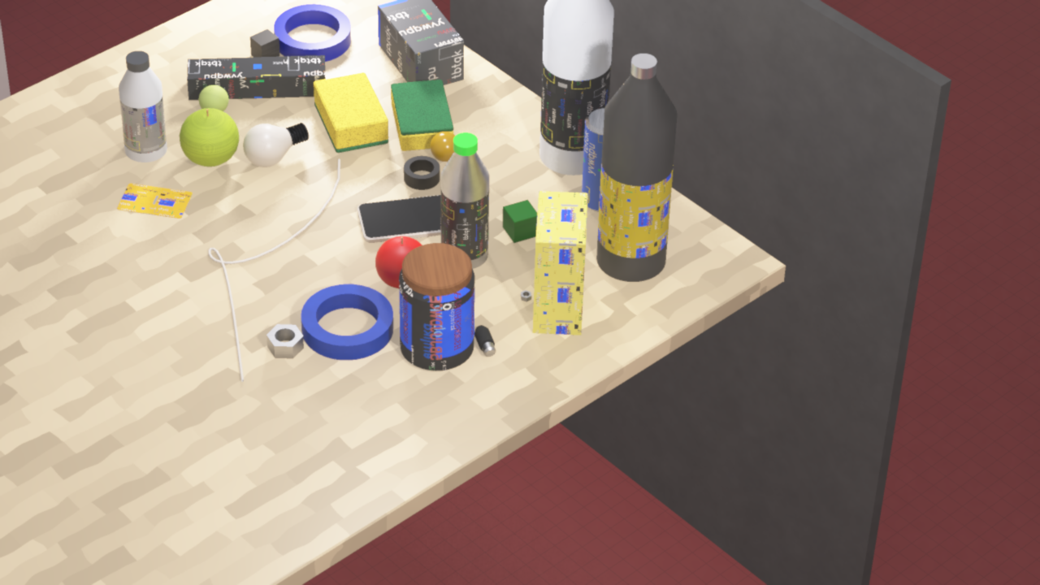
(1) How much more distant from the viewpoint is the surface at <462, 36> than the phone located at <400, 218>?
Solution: The depth of the surface at <462, 36> minus the depth of the phone located at <400, 218> comes out to 0.77 m.
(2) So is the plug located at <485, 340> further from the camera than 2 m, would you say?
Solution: Yes.
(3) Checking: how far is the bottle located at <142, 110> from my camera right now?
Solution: The distance between the lens and the bottle located at <142, 110> is 3.39 m.
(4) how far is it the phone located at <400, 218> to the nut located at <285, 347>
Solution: The distance from the phone located at <400, 218> to the nut located at <285, 347> is 0.29 m.
